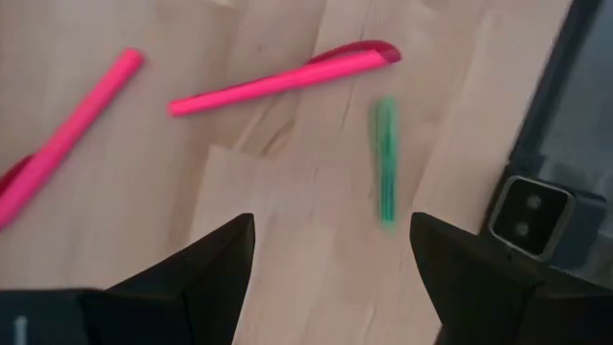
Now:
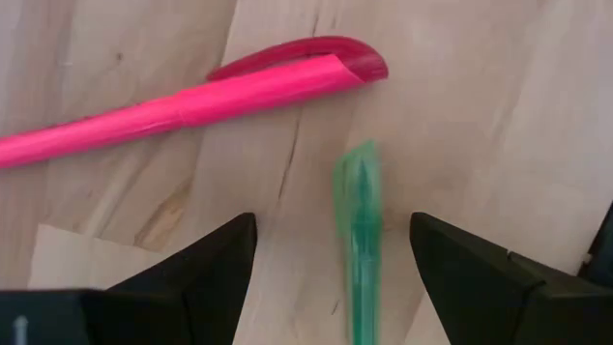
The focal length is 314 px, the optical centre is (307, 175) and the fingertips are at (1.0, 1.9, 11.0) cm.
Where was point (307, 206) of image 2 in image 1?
[356, 131]
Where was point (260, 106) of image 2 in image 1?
[336, 76]
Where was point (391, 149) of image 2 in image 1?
[401, 99]
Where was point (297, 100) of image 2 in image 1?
[355, 72]
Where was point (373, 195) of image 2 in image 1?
[392, 124]
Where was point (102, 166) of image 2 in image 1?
[246, 110]
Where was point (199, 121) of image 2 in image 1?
[301, 85]
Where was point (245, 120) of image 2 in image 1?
[324, 84]
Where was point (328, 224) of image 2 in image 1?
[367, 141]
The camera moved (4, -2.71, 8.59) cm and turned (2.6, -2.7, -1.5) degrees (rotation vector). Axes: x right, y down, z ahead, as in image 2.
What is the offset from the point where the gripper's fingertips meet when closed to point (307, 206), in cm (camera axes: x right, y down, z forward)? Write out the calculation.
In image 1: (356, 131)
Lens distortion: small
Without the rotation = (356, 131) rotated by (-2.6, 2.7, 1.5) degrees = (372, 147)
Parallax in x = 372 - 307 = 65 px
Pixels from centre = 372 - 307 = 65 px
Depth = (focal length · move right - pixels from centre · move ahead) / parallax = (314 · 4 - 65 · 8.59) / 65 = (1256 - 558.35) / 65 = 697.65 / 65 = 10.7 cm
Right of the camera = (x - centre x) · depth / focal length = (307 - 307) · 10.7 / 314 = 0.0 cm
Down from the camera = (y - centre y) · depth / focal length = (206 - 175) · 10.7 / 314 = 1.1 cm
Offset = (right, down, depth) - fingertips = (0.0, 1.1, 10.7) - (1.0, 1.9, 11.0) = (-1.0, -0.8, -0.3) cm
Would closing now pinch that exact spot? yes
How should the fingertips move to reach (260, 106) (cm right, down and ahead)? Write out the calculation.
In image 1: (336, 76)
Lens distortion: small
Without the rotation = (336, 76) rotated by (-2.6, 2.7, 1.5) degrees = (353, 92)
Parallax in x = 353 - 260 = 93 px
Pixels from centre = 353 - 307 = 46 px
Depth = (focal length · move right - pixels from centre · move ahead) / parallax = (314 · 4 - 46 · 8.59) / 93 = (1256 - 395.14) / 93 = 860.86 / 93 = 9.3 cm
Right of the camera = (x - centre x) · depth / focal length = (260 - 307) · 9.3 / 314 = -1.4 cm
Down from the camera = (y - centre y) · depth / focal length = (106 - 175) · 9.3 / 314 = -2.0 cm
Offset = (right, down, depth) - fingertips = (-1.4, -2.0, 9.3) - (1.0, 1.9, 11.0) = (-2.4, -3.9, -1.7) cm
Would closing now pinch that exact spot? no
